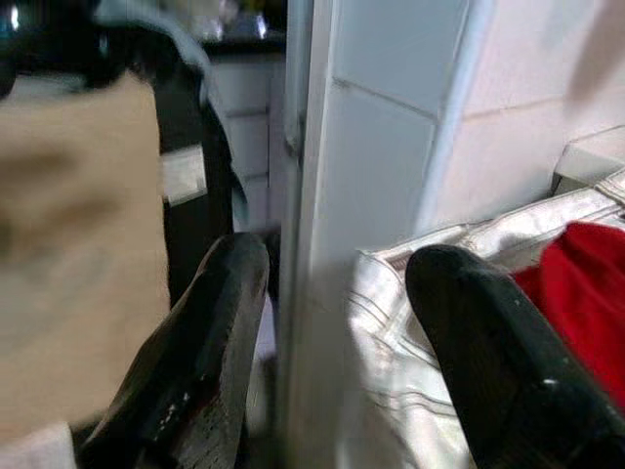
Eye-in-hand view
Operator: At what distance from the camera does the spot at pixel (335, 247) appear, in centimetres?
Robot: 42.6 cm
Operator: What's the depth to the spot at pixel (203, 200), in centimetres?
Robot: 43.3 cm
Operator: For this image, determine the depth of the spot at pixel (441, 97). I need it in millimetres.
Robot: 268 mm
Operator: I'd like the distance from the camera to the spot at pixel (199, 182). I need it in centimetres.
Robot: 41.8 cm
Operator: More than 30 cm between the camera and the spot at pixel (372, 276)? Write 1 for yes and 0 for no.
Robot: 0
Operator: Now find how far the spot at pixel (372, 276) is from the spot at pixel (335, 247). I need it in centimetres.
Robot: 17.4 cm
